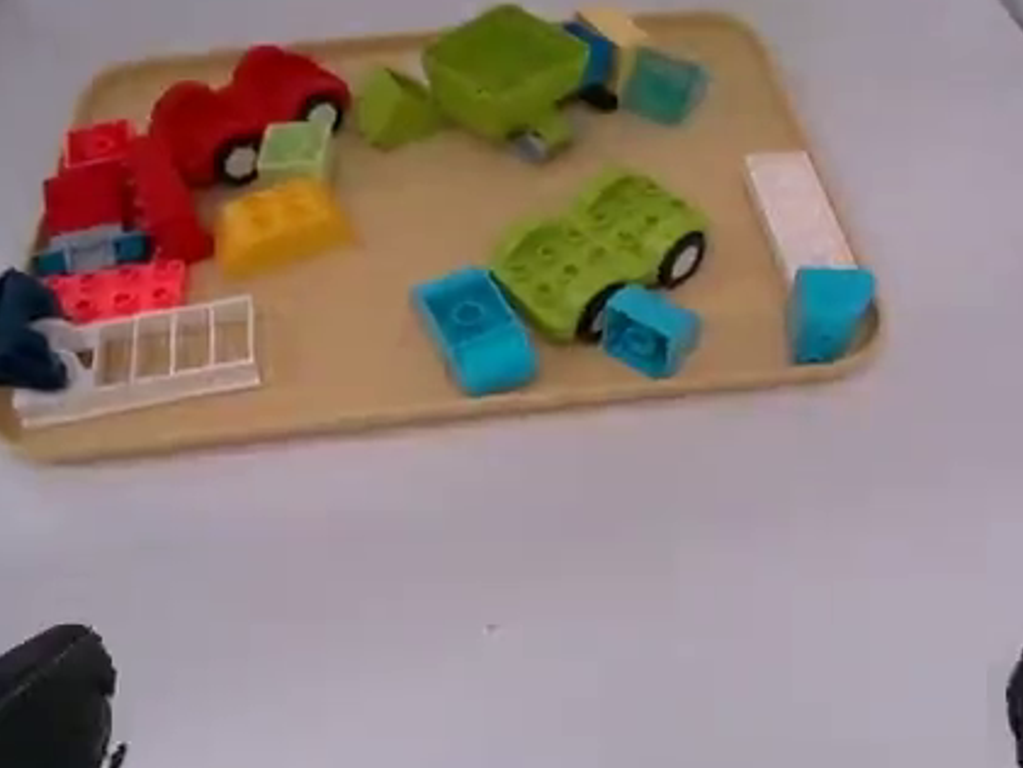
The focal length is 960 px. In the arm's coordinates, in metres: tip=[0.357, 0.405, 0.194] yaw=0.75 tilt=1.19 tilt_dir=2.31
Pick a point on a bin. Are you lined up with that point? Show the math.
Bin: pixel (506, 71)
Spot straight below the gripper: below the picture
Offset right in the picture ≈ -0.027 m
Offset up in the picture ≈ 0.374 m
Picture right, in the arm's axes = (cos(yaw), sin(yaw)) = (cos(0.75), sin(0.75)) = (0.732, 0.682)
Picture up, in the arm's axes = (-sin(yaw), cos(yaw)) = (-0.682, 0.732)
Move = offset right * picture right + offset up * picture up = -0.027 * (0.732, 0.682) + 0.374 * (-0.682, 0.732) = (-0.275, 0.255) m
Goal = tip + move = (0.357, 0.405) + (-0.275, 0.255) = (0.082, 0.660) m
Distance to move = sqrt((-0.275)^2 + 0.255^2) = 0.375 m
Lined up (within 0.02 m)? 0.375 >= 0.02, so no
